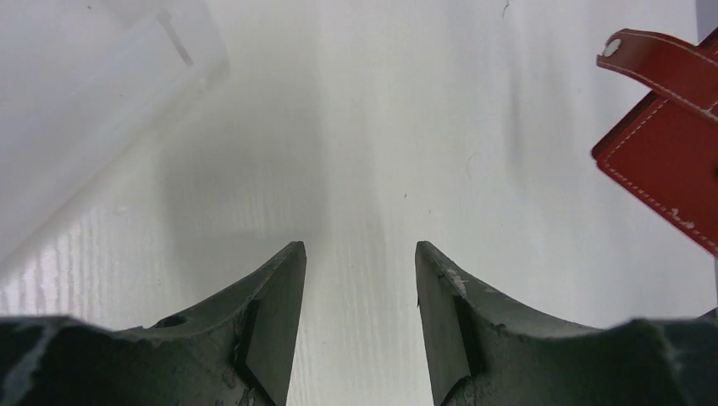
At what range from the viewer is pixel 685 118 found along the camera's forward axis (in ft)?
0.54

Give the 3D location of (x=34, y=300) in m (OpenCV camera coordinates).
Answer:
(-0.122, 0.036, 0.133)

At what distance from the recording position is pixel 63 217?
138mm

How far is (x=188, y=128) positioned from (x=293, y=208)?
60 millimetres

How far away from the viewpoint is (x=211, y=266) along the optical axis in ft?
0.54

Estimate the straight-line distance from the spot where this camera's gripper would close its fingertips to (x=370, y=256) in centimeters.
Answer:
5.8

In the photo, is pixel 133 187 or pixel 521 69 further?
pixel 521 69

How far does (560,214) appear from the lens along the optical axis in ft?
0.97

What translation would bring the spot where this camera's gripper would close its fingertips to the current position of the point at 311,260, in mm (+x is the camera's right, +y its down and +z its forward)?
(-26, 10, 39)

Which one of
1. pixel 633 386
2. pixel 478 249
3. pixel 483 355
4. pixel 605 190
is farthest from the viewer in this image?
pixel 605 190

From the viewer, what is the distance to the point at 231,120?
0.559 ft

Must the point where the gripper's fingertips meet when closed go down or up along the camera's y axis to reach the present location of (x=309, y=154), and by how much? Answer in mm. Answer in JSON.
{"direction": "up", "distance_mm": 44}

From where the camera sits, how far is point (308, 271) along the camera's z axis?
18.7cm

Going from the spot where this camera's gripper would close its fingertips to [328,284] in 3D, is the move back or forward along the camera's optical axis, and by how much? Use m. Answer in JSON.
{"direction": "forward", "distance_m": 0.043}

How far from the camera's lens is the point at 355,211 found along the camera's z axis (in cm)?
20.1

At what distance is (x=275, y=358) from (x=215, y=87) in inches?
4.96

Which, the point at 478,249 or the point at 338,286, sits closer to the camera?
the point at 338,286

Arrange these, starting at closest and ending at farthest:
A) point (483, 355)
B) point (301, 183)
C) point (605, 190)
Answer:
1. point (483, 355)
2. point (301, 183)
3. point (605, 190)

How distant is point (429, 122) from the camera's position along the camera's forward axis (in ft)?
0.75

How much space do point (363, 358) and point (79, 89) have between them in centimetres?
18.2

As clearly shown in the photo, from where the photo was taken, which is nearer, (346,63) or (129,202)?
(129,202)

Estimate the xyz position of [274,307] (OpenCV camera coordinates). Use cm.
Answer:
(-2.4, 2.7, 9.6)

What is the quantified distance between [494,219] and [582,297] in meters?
0.12

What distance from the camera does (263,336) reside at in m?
0.09

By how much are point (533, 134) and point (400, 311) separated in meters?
0.17

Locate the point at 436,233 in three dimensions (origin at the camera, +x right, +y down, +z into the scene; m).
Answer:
(0.045, 0.018, 0.230)

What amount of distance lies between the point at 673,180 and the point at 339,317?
0.576ft
